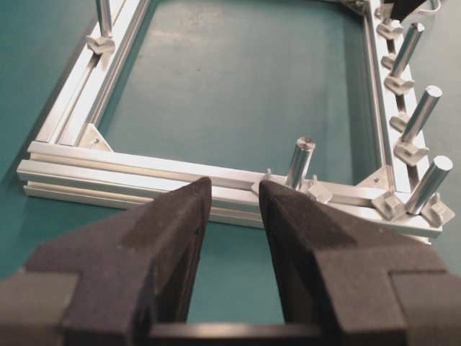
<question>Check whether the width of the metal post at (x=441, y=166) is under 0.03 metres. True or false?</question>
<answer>True</answer>
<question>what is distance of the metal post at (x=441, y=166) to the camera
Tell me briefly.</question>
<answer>The estimated depth of the metal post at (x=441, y=166) from the camera is 11.3 inches.</answer>
